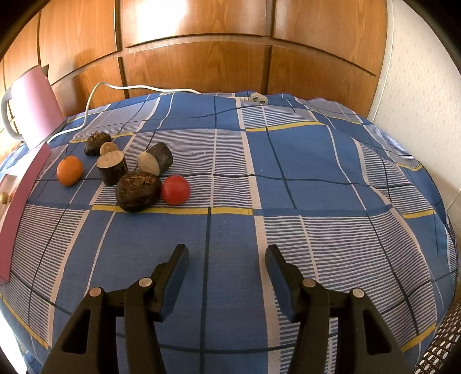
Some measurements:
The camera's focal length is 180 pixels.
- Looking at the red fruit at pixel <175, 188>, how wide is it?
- 2.5 centimeters.
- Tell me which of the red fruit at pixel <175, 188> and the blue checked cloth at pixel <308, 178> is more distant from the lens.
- The blue checked cloth.
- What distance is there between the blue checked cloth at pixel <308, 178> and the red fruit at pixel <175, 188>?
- 14.3 centimeters.
